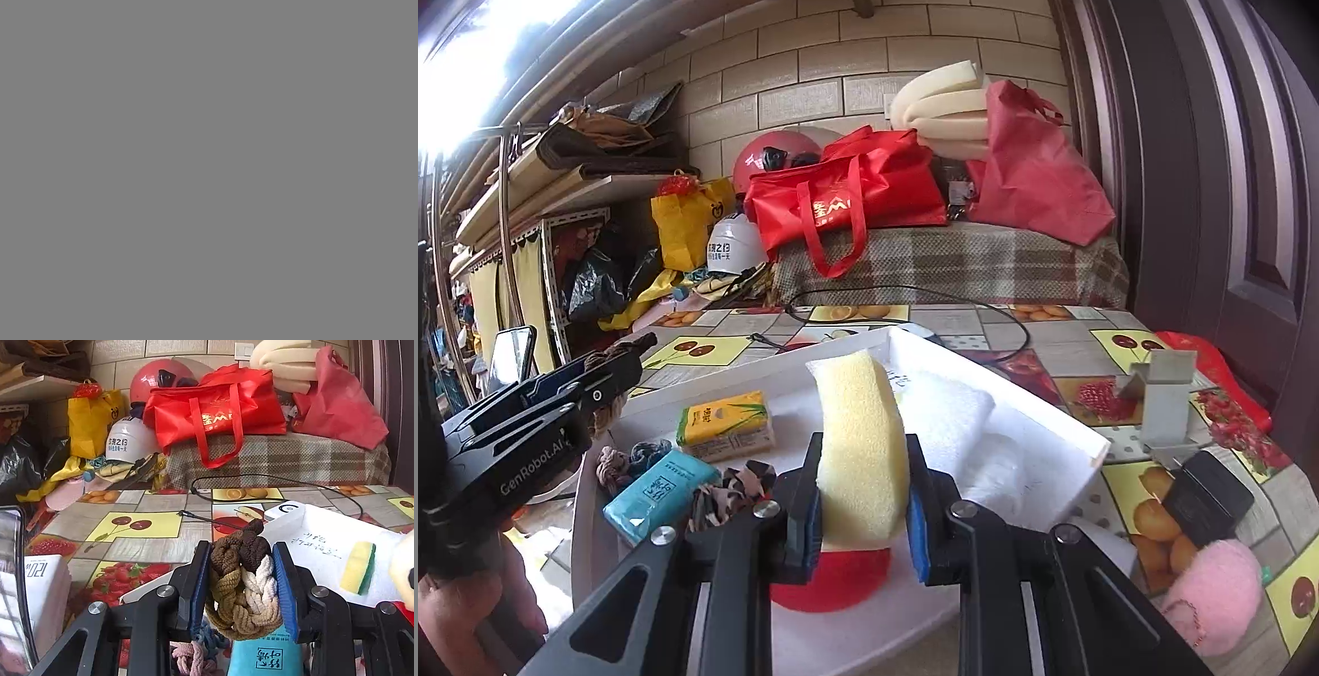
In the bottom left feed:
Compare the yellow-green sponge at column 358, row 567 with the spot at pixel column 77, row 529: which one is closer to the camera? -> The yellow-green sponge at column 358, row 567
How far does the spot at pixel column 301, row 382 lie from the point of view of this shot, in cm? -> About 65.6 centimetres
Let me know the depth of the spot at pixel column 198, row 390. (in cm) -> About 60.0 centimetres
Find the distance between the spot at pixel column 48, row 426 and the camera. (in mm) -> About 896 millimetres
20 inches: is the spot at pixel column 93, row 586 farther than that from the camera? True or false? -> False
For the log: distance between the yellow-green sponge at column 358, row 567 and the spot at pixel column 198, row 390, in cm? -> About 59.7 centimetres
